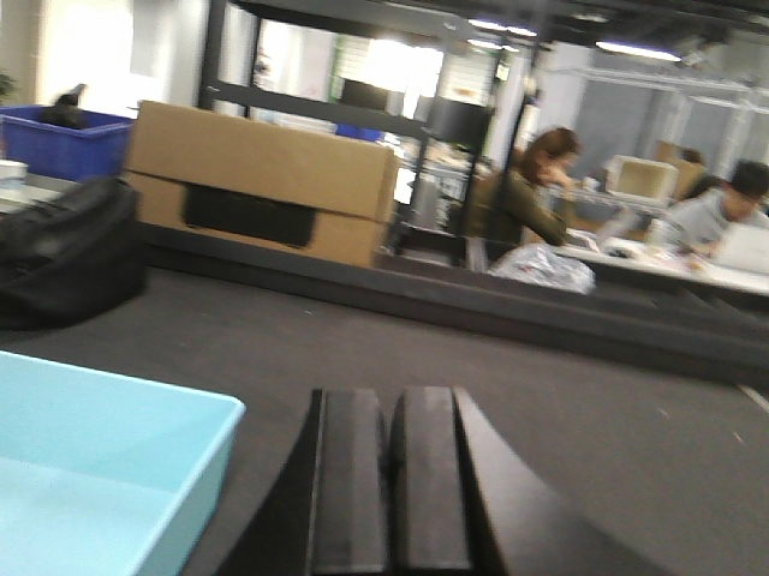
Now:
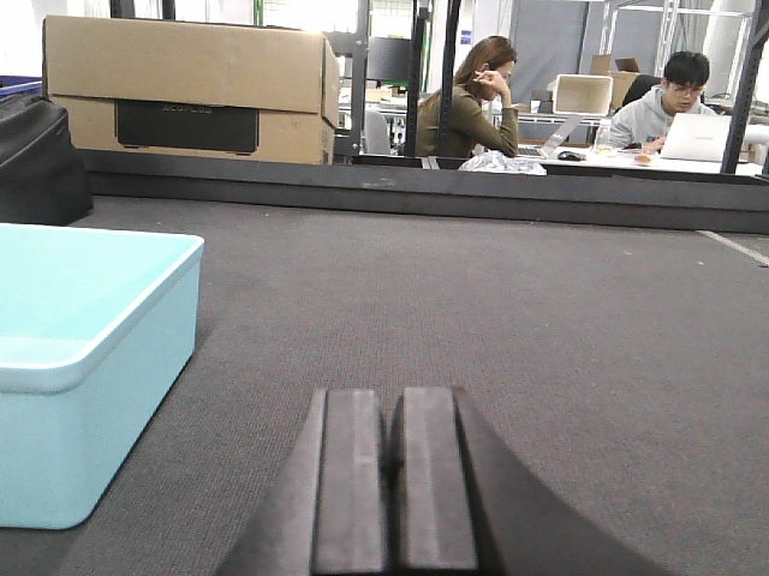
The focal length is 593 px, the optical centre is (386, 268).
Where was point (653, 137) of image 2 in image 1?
[707, 239]
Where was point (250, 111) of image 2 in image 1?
[309, 209]
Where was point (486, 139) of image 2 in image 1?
[536, 225]
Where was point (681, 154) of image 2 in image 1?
[733, 263]
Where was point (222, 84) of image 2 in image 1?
[287, 182]
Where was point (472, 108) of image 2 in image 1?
[527, 194]
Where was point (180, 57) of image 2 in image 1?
[252, 152]
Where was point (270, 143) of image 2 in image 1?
[324, 240]
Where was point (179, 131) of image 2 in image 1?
[240, 219]
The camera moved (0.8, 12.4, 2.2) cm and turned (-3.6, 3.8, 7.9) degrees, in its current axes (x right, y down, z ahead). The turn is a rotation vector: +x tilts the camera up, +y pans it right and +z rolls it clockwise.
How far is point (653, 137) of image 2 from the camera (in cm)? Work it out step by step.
In image 1: (707, 239)
Lens distortion: small
Without the rotation = (707, 239) rotated by (3.6, -3.8, -7.9) degrees = (651, 163)
Shift in y = 163 - 137 = 26 px
Pixels from centre = 163 - 268 = -105 px
Depth = (focal length * move down - pixels from centre * move ahead) / shift = (593 * 12.4 - (-105) * 2.2) / 26 = (7353.2 - (-231)) / 26 = 7584.2 / 26 = 291.7 cm
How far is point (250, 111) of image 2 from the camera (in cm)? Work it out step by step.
In image 1: (309, 209)
Lens distortion: small
Without the rotation = (309, 209) rotated by (3.6, -3.8, -7.9) degrees = (258, 184)
Shift in y = 184 - 111 = 73 px
Pixels from centre = 184 - 268 = -84 px
Depth = (focal length * move down - pixels from centre * move ahead) / shift = (593 * 12.4 - (-84) * 2.2) / 73 = (7353.2 - (-184.8)) / 73 = 7538 / 73 = 103.3 cm
